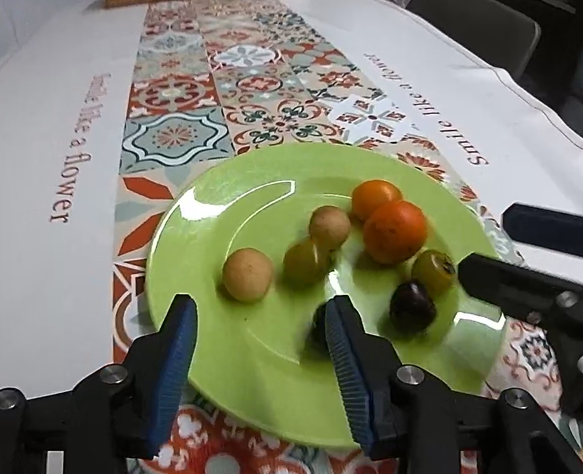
Operator: Give me the range from the camera to the spot at pixel [493, 28]. Roughly is fine.
Robot: Roughly 0.54 m.
Operator: quick q: the spot at pixel [41, 221] farther from cam than the spot at pixel [460, 169]? Reply YES or NO.
Robot: NO.
Operator: nearer the camera? the spot at pixel [404, 59] or the spot at pixel [158, 415]
Robot: The spot at pixel [158, 415].
Operator: depth from camera for the spot at pixel [266, 45]
Roughly is fine.
Robot: Roughly 0.48 m.
Operator: distance camera the spot at pixel [401, 209]
Roughly is fine.
Robot: Roughly 0.21 m.
Operator: Estimate the true distance between the spot at pixel [493, 28] and the spot at pixel [158, 415]. Roughly is fine.
Robot: Roughly 0.75 m.
